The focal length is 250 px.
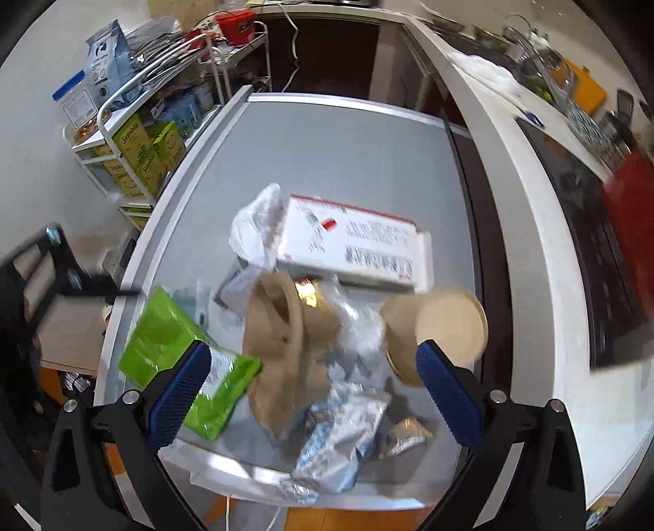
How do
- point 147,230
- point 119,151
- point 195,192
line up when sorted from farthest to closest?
point 119,151, point 195,192, point 147,230

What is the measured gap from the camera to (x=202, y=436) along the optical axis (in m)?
0.173

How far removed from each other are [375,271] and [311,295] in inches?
2.31

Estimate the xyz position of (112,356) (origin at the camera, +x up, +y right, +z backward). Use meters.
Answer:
(-0.082, -0.207, -0.186)

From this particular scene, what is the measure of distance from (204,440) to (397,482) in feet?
0.588

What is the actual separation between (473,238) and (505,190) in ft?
0.326

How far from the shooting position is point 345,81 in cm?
101.2

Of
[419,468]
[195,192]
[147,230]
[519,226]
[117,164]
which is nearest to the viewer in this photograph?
[519,226]

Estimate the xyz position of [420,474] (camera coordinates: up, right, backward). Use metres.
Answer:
(-0.183, 0.097, -0.164)

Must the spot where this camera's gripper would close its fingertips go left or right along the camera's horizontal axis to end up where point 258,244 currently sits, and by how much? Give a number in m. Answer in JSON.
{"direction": "left", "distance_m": 0.048}

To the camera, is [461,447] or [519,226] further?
[461,447]

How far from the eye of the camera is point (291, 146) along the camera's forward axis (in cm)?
31.0

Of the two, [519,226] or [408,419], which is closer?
[519,226]

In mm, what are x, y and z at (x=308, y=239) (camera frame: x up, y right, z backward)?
(32, -6, -214)

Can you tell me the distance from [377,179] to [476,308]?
0.676 ft

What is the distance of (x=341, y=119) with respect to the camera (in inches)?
13.33

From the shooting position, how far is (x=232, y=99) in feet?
1.123

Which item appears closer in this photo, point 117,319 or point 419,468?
point 419,468

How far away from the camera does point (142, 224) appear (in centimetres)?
66.6

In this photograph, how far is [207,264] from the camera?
243 mm

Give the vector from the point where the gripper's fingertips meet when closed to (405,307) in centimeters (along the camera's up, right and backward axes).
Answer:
(1.5, 6.0, -3.4)

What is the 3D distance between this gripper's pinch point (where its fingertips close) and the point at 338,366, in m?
0.090

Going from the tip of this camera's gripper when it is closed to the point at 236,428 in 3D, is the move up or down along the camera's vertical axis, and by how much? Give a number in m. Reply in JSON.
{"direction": "down", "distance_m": 0.096}

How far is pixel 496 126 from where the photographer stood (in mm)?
171

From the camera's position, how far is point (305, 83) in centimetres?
103.5

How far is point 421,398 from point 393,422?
0.109 ft

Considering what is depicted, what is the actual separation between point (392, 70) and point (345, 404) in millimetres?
1347
